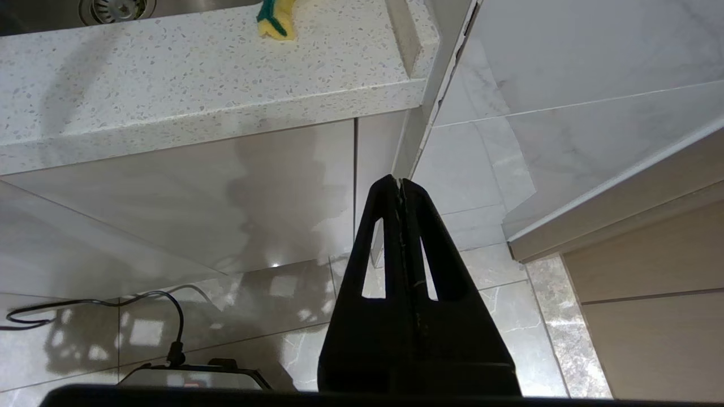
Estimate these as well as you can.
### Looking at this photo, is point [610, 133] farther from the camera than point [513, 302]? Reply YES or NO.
NO

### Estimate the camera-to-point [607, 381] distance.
1065 mm

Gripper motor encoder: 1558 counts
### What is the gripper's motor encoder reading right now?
The gripper motor encoder reads 1558 counts.

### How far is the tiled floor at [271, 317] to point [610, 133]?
897 mm

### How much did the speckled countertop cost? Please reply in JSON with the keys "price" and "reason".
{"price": null, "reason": "The cost of the countertop can't be told from a photo."}

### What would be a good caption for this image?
A black gripper hovers beside a speckled counter with a sink, above a glossy tiled floor.

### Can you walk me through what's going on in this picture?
A black gripper with its two fingers closed points into a room with a pale speckled counter, glossy light panels below it and a shiny tiled floor. Part of a metal sink shows at the top left, with a small yellow and green item on the counter nearby. A black cable runs across the lower left, and a marble-look wall and beige panels are on the right.

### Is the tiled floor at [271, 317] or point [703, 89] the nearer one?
point [703, 89]

